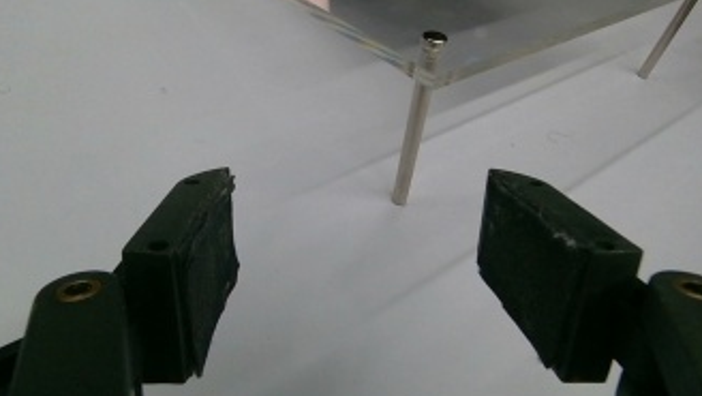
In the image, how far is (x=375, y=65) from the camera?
0.244 meters

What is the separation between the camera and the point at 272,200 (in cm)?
17.5

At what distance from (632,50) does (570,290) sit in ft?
1.008

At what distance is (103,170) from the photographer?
0.549ft

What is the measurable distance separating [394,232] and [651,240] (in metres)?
0.118

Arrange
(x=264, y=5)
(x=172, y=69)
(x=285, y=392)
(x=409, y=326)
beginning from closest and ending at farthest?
(x=285, y=392), (x=409, y=326), (x=172, y=69), (x=264, y=5)

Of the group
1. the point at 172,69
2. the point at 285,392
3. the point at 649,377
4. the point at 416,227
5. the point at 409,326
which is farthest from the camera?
the point at 172,69

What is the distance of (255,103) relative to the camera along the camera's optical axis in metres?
0.207

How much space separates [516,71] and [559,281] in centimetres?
21.7

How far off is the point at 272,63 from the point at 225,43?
27 millimetres

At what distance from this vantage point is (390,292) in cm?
16.2

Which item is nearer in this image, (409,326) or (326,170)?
(409,326)

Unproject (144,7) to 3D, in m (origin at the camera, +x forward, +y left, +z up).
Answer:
(0.235, 0.107, 0.099)

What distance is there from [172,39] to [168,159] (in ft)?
0.263

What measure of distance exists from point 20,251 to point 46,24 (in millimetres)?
126

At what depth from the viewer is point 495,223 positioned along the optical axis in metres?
0.099

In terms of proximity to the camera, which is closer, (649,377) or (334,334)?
(649,377)

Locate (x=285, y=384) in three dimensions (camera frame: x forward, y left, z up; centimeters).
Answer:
(13.4, 1.9, -5.5)

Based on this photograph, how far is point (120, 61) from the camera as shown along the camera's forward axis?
20.7 cm

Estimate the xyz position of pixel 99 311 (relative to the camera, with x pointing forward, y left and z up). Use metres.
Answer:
(0.063, 0.035, -0.016)

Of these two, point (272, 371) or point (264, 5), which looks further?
point (264, 5)

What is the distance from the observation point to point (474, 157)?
0.707 ft

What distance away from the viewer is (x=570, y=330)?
0.079 meters
